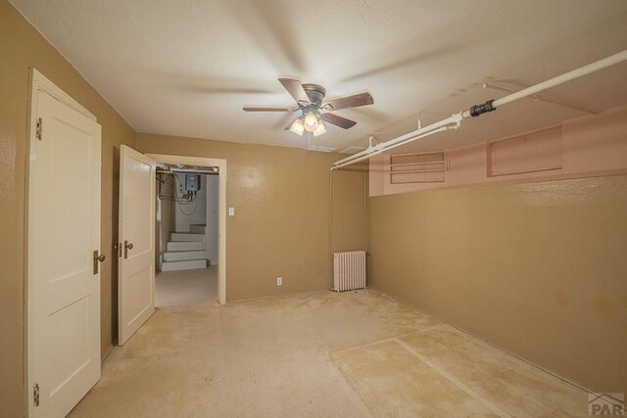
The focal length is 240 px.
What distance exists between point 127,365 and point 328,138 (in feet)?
10.8

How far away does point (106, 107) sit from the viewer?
229 centimetres

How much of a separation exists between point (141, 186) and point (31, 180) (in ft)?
5.14

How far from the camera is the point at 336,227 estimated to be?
429 centimetres

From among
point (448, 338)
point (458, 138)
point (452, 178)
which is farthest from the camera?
point (452, 178)

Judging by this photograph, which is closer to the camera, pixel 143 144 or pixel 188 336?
pixel 188 336

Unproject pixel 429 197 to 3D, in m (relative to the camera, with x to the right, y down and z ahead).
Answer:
(1.60, -0.16, 3.34)

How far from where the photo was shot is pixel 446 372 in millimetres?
2072

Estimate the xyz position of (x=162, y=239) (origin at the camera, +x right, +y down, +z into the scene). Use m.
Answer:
(-3.70, 0.74, 5.92)

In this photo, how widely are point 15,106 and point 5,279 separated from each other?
87 centimetres

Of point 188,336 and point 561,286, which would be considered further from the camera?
point 188,336

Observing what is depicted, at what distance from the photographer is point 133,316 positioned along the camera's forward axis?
2.69m

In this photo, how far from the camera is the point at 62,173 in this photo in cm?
157

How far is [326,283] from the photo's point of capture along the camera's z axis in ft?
13.8

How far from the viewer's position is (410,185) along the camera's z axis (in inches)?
163

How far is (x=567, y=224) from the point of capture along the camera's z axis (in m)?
2.05

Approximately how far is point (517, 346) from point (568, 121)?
7.82 ft

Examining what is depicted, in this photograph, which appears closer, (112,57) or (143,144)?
(112,57)

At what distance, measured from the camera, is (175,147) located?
337cm

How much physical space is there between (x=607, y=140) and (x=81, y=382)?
4957mm

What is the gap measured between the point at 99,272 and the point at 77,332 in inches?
17.1

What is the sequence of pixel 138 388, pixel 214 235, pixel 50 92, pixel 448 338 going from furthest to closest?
pixel 214 235 → pixel 448 338 → pixel 138 388 → pixel 50 92

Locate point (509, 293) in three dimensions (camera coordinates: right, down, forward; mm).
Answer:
(1965, 843, 2422)
